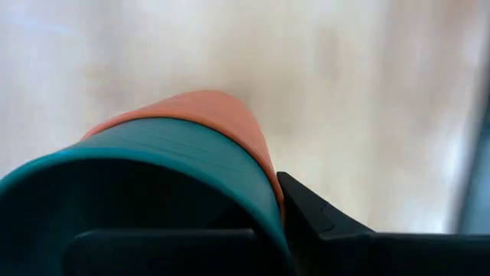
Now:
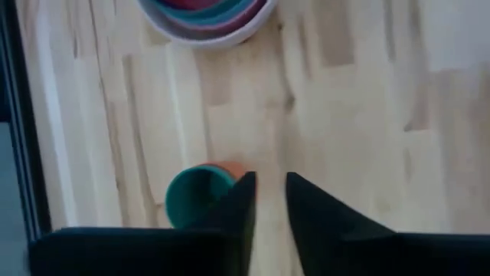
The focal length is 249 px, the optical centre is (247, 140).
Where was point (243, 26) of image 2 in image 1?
out of view
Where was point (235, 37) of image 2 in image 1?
out of view
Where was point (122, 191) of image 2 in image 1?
out of view
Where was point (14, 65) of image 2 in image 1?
out of view
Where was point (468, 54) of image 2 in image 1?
out of view
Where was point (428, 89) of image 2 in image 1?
out of view
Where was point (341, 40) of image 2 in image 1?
out of view
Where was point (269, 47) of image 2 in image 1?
out of view
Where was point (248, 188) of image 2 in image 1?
on the gripper
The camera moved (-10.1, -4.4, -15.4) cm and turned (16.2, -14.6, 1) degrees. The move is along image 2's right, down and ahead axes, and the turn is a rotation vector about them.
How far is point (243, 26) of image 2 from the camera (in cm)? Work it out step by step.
Same point in image 1: out of view, so can't triangulate
Estimated depth ≈ 28.8 cm
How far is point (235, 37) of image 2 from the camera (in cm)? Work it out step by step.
Same point in image 1: out of view, so can't triangulate
Estimated depth ≈ 28.7 cm
